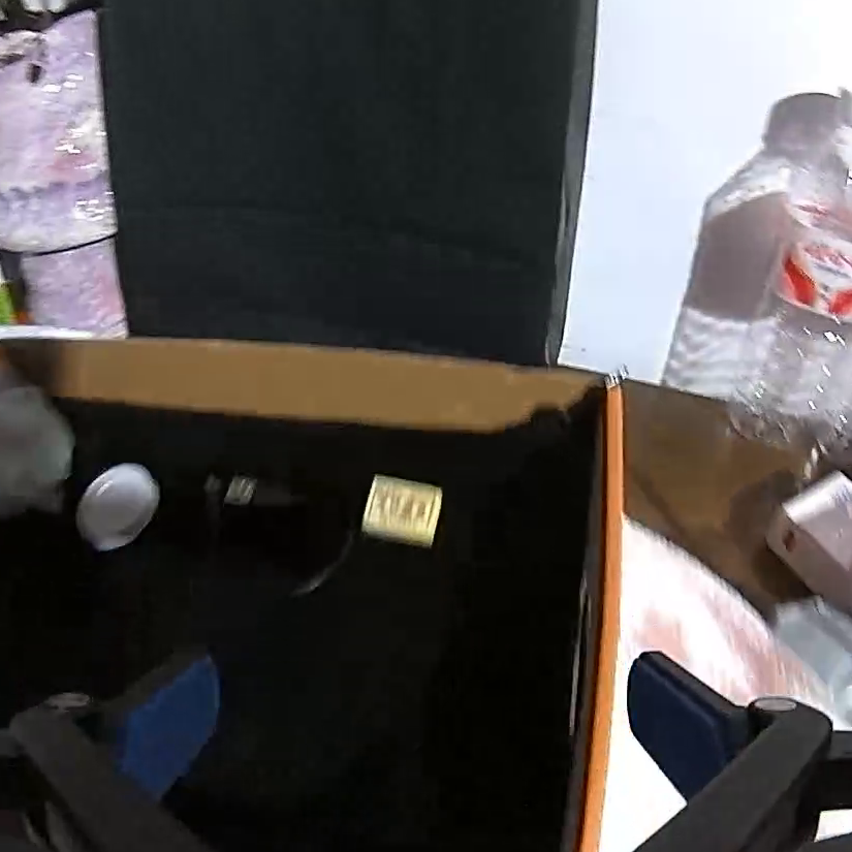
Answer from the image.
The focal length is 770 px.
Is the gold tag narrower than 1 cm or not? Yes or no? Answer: no
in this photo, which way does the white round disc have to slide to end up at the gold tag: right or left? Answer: right
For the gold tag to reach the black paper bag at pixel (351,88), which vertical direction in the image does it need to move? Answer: up
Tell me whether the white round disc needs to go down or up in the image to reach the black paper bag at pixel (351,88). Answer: up
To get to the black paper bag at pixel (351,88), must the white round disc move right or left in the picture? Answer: right
